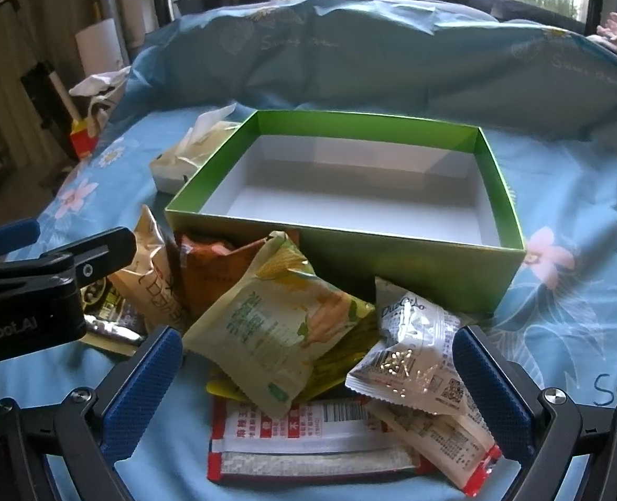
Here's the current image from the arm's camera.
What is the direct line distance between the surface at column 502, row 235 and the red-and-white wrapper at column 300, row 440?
About 20.9 centimetres.
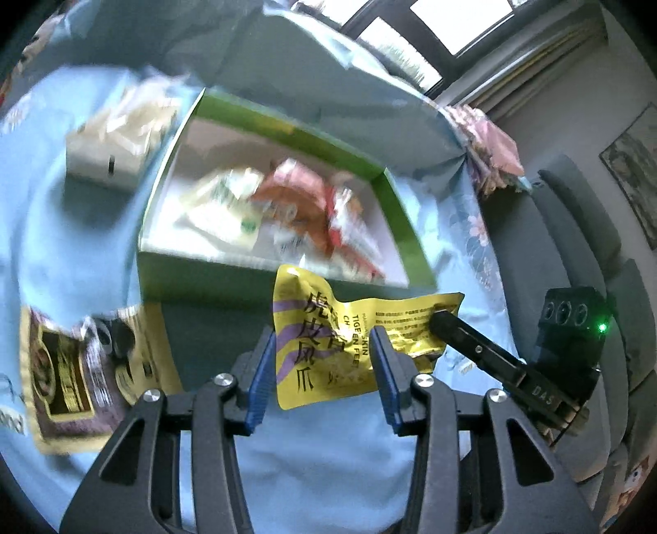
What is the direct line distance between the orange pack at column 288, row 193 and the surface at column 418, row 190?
About 46.7 centimetres.
